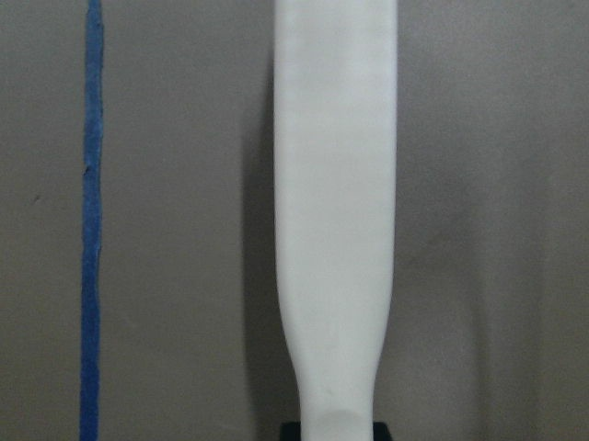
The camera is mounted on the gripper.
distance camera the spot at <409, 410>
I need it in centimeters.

20.7cm

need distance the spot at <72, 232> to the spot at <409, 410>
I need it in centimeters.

18.9cm

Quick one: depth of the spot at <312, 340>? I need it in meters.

0.124m

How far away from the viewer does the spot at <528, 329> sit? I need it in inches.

8.0in

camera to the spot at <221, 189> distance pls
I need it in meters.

0.212m

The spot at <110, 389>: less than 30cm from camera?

Yes

